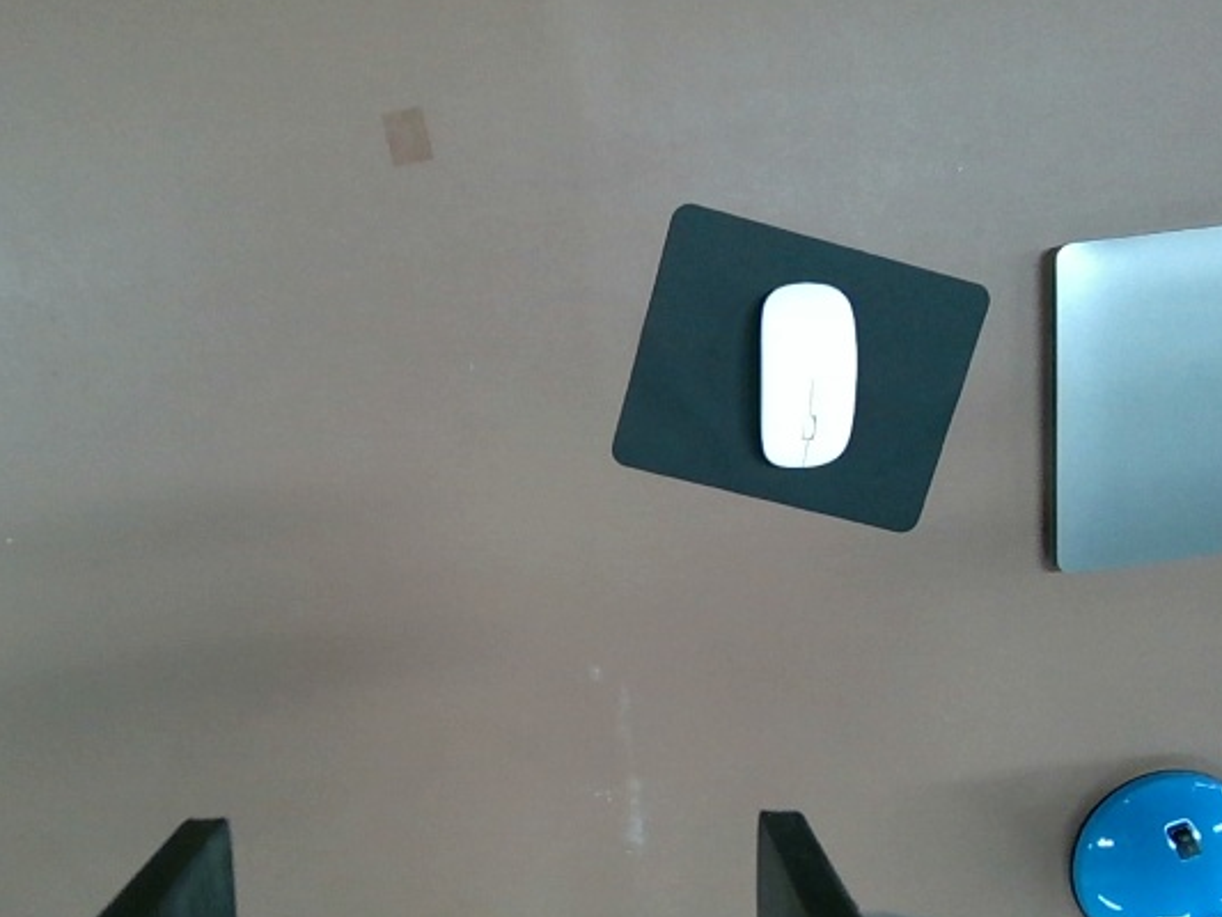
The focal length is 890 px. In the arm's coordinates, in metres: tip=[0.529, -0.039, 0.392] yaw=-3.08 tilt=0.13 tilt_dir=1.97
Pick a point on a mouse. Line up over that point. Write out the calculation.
Mouse: at (810, 335)
Where the gripper would land: (509, 459)
Error right in the image: about 0.186 m
Error up in the image: about 0.073 m
Image right, in the arm's axes = (cos(yaw), sin(yaw)) = (cos(-3.08), sin(-3.08)) = (-0.998, -0.062)
Image up, in the arm's axes = (-sin(yaw), cos(yaw)) = (0.062, -0.998)
Move = error right * image right + error up * image up = 0.186 * (-0.998, -0.062) + 0.073 * (0.062, -0.998) = (-0.181, -0.084) m
Target = tip + move = (0.529, -0.039) + (-0.181, -0.084) = (0.348, -0.123) m
Distance to move = sqrt((-0.181)^2 + (-0.084)^2) = 0.200 m
Lined up to begin with (within 0.02 m)? 0.200 >= 0.02, so no
